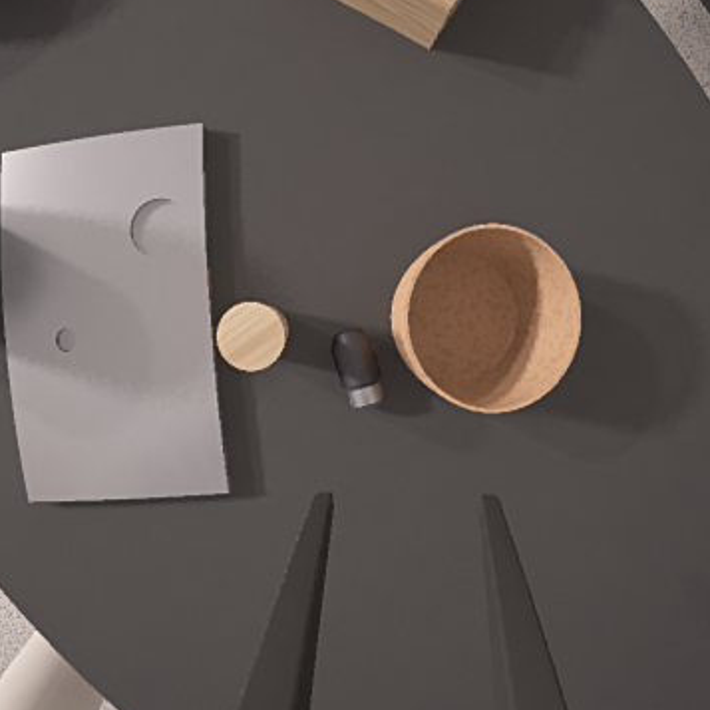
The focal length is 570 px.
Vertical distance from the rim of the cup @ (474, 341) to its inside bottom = 0.065 meters
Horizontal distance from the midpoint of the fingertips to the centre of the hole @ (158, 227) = 0.135 meters
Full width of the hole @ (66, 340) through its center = 0.013 meters
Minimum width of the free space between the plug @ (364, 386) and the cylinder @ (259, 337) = 0.024 meters
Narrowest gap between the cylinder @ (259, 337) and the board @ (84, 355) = 0.013 meters
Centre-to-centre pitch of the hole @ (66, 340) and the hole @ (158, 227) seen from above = 0.078 meters
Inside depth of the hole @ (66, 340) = 0.005 meters
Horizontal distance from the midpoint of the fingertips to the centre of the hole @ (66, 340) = 0.155 meters
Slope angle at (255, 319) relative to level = 0°
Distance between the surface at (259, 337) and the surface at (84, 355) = 0.125 meters
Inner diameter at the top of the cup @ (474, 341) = 0.082 meters
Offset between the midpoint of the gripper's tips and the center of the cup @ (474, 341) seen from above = 0.076 meters
